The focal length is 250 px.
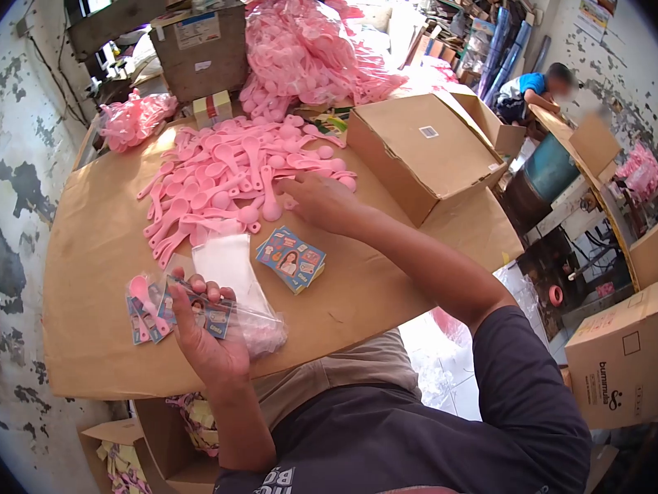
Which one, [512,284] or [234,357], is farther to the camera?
[512,284]

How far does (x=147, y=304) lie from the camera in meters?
0.337

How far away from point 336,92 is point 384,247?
1.419 ft

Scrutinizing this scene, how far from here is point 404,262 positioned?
35.3 centimetres

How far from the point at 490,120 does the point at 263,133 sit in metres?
2.021

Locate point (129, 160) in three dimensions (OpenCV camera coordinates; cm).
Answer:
(-52.8, -22.7, 48.5)

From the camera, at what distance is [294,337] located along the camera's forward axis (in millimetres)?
361

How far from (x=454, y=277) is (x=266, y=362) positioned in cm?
29.7

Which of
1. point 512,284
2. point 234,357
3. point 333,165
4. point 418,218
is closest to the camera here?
point 234,357

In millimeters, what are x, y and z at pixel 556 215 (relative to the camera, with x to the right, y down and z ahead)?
(1644, -211, 1254)

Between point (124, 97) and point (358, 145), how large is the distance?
0.751m

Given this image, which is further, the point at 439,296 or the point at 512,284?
the point at 512,284

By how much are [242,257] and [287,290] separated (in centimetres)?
8.9

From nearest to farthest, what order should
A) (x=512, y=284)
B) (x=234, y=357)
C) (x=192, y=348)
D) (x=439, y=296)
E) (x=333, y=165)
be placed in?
1. (x=192, y=348)
2. (x=234, y=357)
3. (x=439, y=296)
4. (x=333, y=165)
5. (x=512, y=284)

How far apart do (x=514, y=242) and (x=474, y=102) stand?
71.82 inches

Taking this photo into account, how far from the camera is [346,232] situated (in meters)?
0.371

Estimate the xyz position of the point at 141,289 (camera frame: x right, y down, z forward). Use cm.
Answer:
(-31.8, 7.5, 34.1)

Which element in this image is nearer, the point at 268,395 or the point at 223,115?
the point at 268,395

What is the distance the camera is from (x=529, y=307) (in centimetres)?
131.2

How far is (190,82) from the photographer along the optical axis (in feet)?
1.491

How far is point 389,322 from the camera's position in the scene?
383 mm

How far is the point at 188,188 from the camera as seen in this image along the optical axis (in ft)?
1.386

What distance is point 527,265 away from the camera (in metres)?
1.475
